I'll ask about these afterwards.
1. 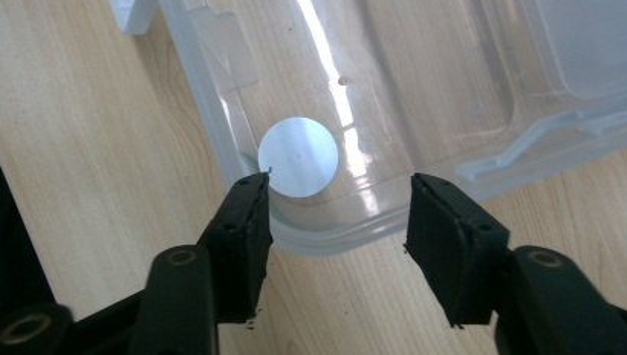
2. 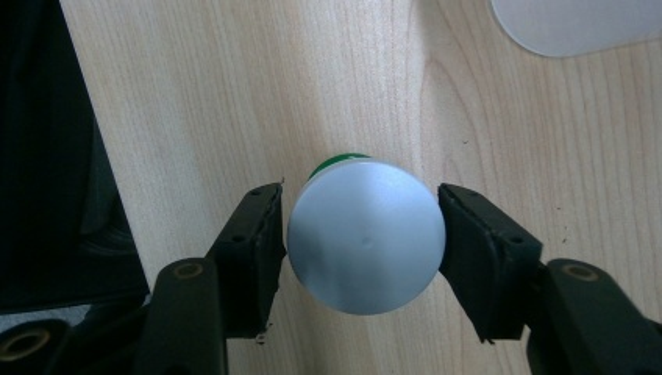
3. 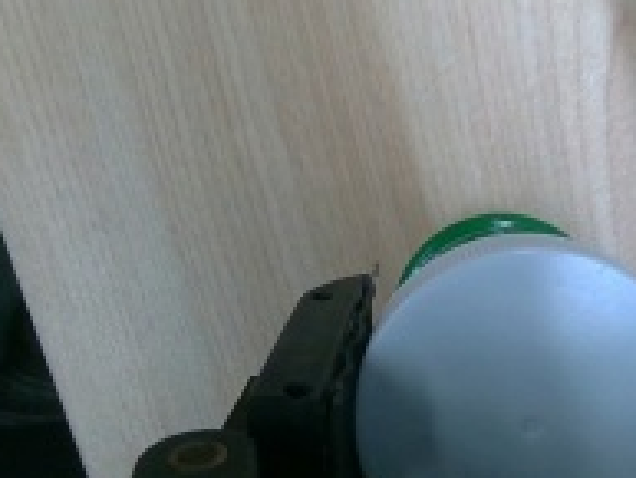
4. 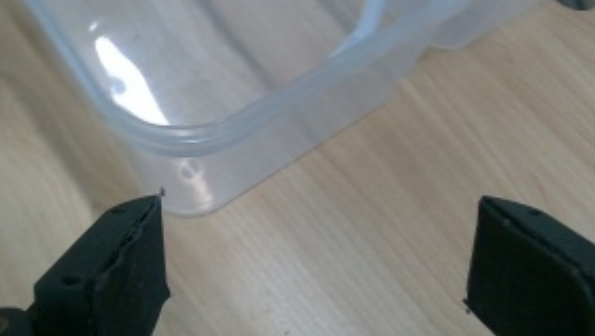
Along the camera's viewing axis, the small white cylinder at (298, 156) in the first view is 21.2 cm out.
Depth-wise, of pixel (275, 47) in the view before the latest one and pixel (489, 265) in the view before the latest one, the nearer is pixel (489, 265) in the view before the latest one.
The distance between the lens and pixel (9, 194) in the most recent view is 22.9 cm.
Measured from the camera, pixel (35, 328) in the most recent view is 6.4 cm away.
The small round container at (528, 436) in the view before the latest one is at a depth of 7.5 cm.
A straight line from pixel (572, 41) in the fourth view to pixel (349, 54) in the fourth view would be 25.0 cm long.
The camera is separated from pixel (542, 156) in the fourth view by 30.1 cm.
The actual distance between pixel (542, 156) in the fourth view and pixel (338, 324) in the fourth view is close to 17.4 cm.
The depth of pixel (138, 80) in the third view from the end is 13.1 cm.
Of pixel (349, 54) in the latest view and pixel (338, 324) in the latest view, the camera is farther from pixel (338, 324) in the latest view.
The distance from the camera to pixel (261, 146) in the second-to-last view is 14.9 cm.
